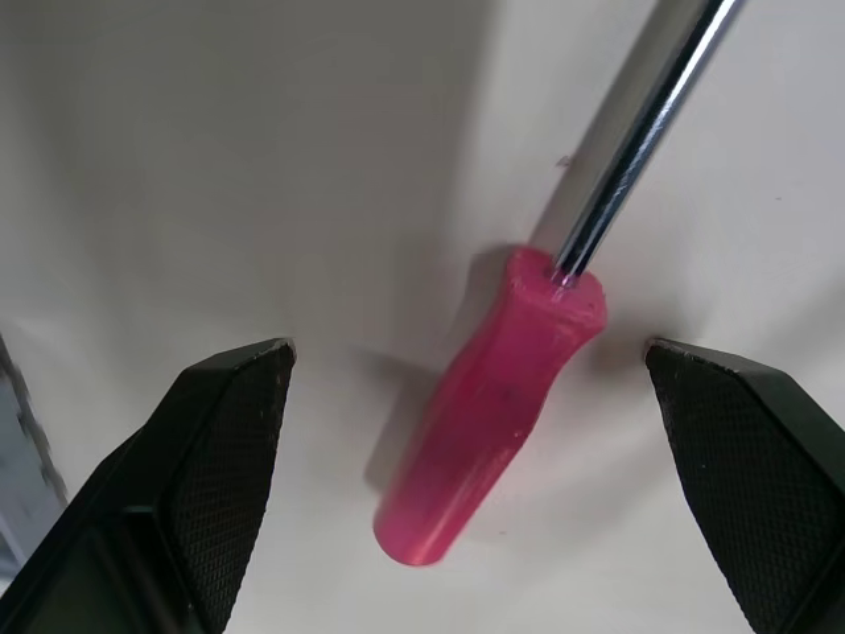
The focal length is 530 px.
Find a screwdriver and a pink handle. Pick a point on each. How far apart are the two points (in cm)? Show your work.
Screwdriver: pixel (549, 309), depth ≈ 8.5 cm
Pink handle: pixel (485, 406), depth ≈ 9.7 cm
Offset in the image plane ≈ 2.0 cm
Depth offset = 9.7 − 8.5 = 1.2 cm
Straight-line distance = √(offset in the image plane² + depth offset²) = √(2.0² + 1.2²) = 2.3 cm
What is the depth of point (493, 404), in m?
0.096
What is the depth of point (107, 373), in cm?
13.7
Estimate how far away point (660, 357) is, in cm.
9.5
